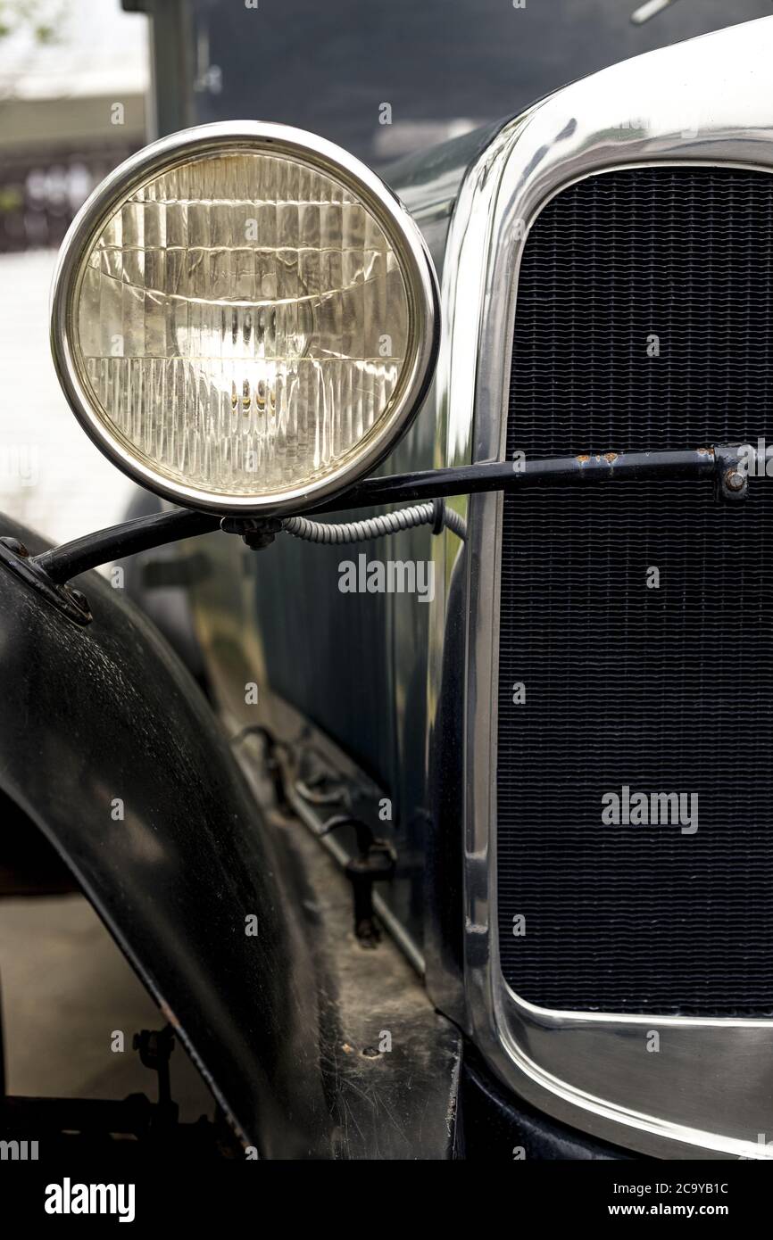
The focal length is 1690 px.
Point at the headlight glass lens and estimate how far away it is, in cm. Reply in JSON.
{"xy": [242, 323], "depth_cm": 105.3}
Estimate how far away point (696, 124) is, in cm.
113.3
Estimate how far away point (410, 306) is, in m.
1.03
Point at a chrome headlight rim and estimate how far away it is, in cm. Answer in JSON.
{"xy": [327, 165], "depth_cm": 101.5}
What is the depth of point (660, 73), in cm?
114.0
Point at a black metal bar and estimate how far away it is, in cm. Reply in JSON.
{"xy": [386, 493], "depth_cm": 109.5}
